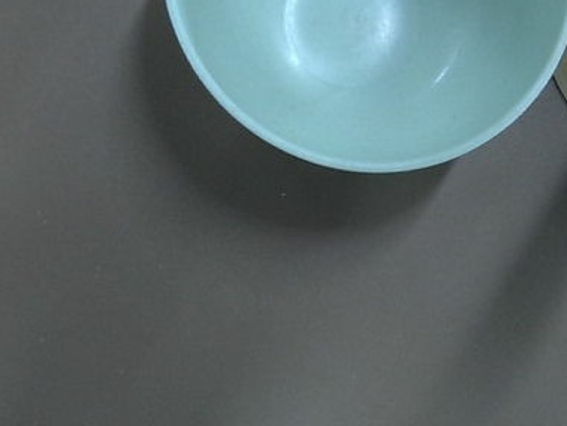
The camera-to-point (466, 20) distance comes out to 0.258 m.
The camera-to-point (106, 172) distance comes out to 0.273 m.
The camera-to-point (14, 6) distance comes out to 0.275 m.
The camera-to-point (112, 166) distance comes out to 0.273 m.
